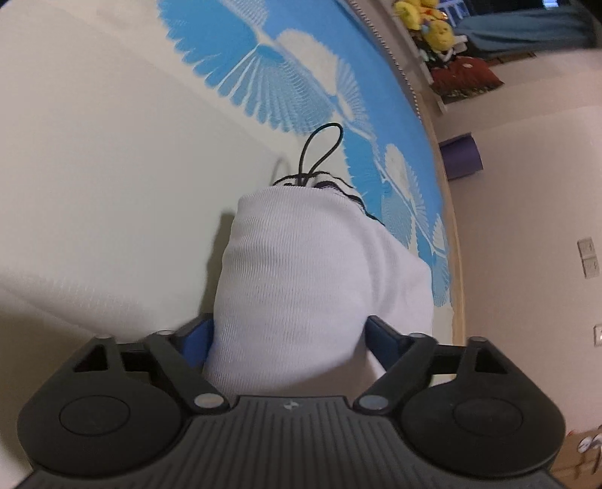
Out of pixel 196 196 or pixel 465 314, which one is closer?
pixel 196 196

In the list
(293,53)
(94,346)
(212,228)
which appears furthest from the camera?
(293,53)

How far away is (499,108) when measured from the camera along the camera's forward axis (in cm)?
104.8

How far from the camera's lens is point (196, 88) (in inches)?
6.82

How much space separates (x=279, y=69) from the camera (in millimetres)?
266

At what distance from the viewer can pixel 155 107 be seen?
0.465ft

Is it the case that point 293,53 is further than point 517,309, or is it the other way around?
point 517,309

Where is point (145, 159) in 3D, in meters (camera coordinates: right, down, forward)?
(-0.084, -0.051, 0.134)

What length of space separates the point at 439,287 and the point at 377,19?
110.8cm

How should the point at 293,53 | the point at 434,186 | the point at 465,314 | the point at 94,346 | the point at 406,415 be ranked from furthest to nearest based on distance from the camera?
the point at 465,314, the point at 434,186, the point at 293,53, the point at 94,346, the point at 406,415

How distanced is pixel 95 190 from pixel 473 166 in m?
1.48

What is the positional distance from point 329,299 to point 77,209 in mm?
126

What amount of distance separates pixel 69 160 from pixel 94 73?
0.201ft

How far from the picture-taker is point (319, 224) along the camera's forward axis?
0.14 meters

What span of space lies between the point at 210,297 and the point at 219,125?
4.80 inches

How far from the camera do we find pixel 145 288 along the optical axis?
0.12 metres

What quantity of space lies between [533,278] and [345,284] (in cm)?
121.4

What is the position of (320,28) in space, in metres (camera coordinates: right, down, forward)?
(0.046, -0.415, 0.395)

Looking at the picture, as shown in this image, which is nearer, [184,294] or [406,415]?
[406,415]

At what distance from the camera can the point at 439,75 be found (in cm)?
105.5

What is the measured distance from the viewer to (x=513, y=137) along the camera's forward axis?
1.04 m

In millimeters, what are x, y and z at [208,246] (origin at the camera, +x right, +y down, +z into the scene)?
(-52, -4, 160)

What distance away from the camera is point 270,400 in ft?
0.20
